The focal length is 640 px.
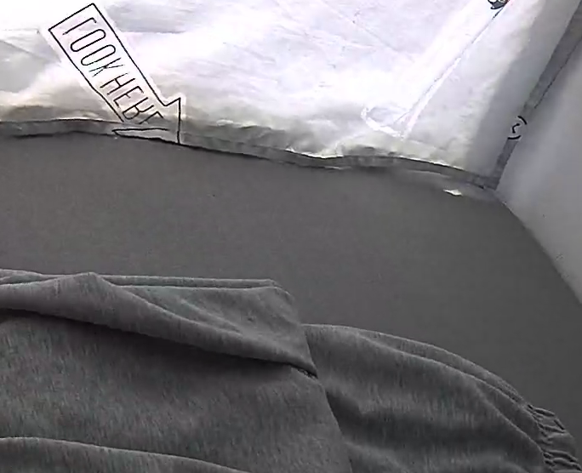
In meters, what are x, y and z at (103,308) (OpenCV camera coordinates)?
(-0.073, 0.026, 0.240)

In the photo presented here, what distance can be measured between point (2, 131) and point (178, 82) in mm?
141

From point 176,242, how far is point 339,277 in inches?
4.18

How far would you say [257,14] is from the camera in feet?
1.534

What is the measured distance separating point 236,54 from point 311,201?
131 mm

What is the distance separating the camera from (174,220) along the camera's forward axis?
38.6 cm

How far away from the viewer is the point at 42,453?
0.188 meters

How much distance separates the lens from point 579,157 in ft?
1.838

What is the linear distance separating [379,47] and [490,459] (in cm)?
34.6

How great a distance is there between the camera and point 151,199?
395 millimetres

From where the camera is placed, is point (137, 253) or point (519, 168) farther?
point (519, 168)

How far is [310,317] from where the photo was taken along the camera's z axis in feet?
1.187

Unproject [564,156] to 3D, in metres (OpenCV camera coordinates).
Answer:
(0.261, -0.089, 0.576)

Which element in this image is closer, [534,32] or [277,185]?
[277,185]

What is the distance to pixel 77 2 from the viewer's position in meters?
0.414

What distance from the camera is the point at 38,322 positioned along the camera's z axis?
0.770 ft

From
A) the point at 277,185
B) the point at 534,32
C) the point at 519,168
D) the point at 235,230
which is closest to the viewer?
the point at 235,230

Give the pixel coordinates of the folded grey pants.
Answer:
(134, 435)
